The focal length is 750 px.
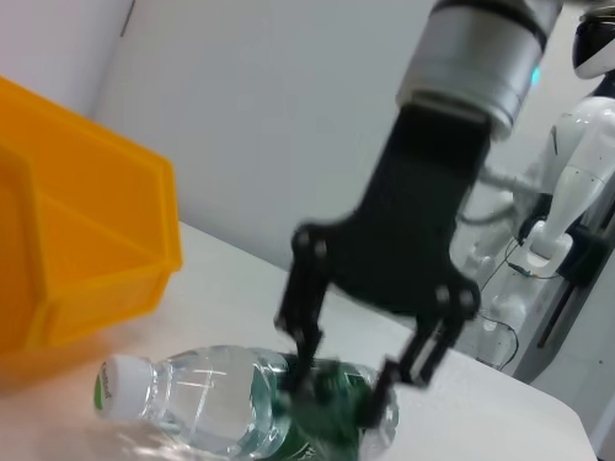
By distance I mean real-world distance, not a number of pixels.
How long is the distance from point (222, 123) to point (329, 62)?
139 millimetres

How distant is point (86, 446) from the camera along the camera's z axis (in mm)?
376

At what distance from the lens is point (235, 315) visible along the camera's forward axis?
63.2 centimetres

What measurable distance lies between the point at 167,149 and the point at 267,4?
0.649ft

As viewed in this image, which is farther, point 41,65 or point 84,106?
point 84,106

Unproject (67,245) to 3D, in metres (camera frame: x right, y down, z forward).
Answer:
(-0.162, 0.010, 0.509)

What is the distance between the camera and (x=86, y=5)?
742 mm

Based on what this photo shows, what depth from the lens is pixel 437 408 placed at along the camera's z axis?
61.8 cm

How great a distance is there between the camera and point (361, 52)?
2.650 feet

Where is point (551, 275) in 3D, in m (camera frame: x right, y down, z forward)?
(0.625, 0.117, 1.925)

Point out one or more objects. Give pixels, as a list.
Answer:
- yellow bin (47, 246)
- clear bottle (219, 409)

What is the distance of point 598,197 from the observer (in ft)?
6.525

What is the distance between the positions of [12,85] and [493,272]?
6.129 ft

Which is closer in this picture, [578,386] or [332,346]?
[332,346]

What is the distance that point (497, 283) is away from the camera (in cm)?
204.3

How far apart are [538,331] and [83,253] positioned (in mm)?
1797

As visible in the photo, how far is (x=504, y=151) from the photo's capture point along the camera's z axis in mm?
2519

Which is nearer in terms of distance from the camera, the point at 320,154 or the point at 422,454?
the point at 422,454
